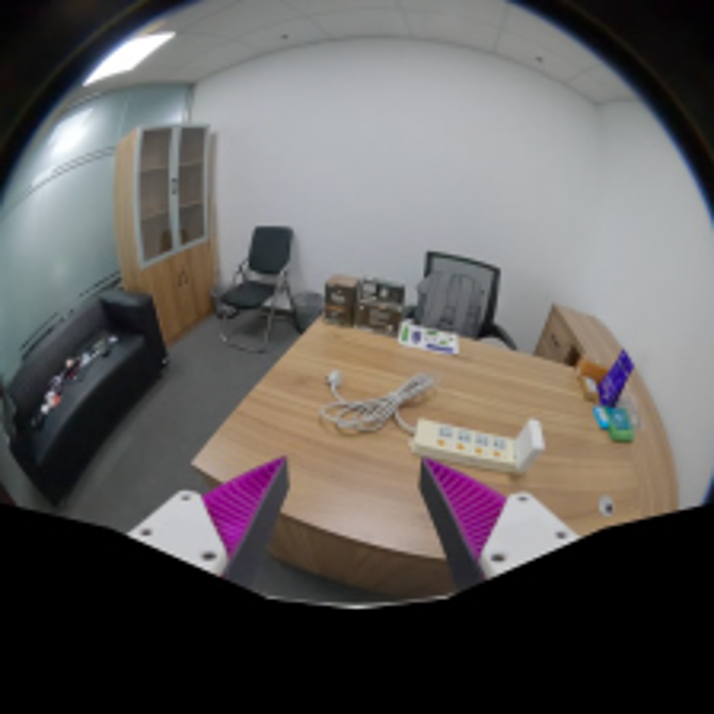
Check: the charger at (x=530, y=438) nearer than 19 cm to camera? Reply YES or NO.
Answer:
NO
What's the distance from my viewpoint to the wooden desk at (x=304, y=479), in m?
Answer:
0.467 m.
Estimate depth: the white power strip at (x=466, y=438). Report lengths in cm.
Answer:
52.7 cm or so.
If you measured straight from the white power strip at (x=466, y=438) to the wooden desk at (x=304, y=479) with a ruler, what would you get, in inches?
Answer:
roughly 13.1 in
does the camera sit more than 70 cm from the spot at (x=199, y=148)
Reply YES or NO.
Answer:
YES
